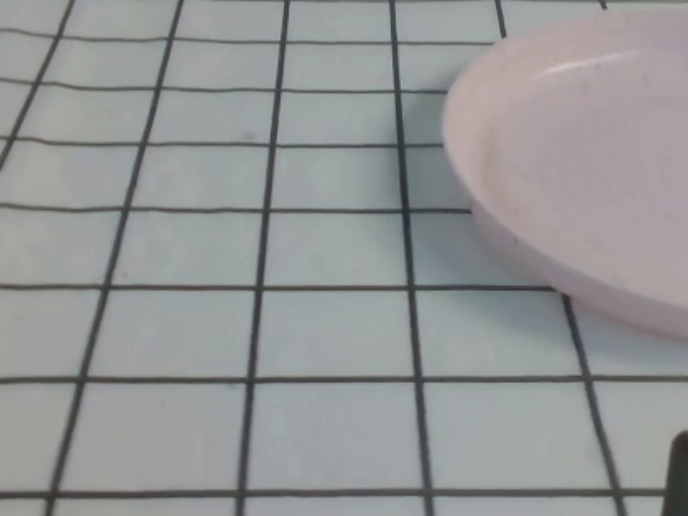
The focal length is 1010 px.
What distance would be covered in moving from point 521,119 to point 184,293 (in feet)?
0.487

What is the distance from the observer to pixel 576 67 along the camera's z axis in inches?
16.04

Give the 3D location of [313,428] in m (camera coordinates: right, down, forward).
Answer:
(-0.009, 0.047, 0.277)

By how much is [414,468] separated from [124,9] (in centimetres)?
29.3

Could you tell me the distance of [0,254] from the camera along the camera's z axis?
1.111 ft

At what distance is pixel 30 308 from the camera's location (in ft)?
1.044

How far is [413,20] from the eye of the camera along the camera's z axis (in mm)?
454

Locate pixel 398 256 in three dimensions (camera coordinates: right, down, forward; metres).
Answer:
(0.018, -0.001, 0.331)

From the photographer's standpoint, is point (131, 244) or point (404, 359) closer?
point (404, 359)

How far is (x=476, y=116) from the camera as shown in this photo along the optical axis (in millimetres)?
378

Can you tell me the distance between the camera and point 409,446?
0.270 metres

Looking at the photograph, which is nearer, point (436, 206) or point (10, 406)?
point (10, 406)

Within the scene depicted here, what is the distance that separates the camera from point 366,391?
0.938 feet

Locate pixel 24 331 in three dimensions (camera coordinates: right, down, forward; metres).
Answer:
(-0.098, 0.023, 0.310)

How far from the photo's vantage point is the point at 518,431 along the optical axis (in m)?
0.272

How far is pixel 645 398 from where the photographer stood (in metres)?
0.280

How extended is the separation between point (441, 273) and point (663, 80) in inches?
5.60

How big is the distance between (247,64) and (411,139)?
0.089 m

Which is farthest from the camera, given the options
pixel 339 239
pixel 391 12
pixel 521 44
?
pixel 391 12

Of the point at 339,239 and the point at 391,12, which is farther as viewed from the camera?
the point at 391,12

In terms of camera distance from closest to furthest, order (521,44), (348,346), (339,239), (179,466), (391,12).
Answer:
(179,466) → (348,346) → (339,239) → (521,44) → (391,12)

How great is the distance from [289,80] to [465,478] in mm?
211

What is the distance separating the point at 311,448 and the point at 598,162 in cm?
16.0
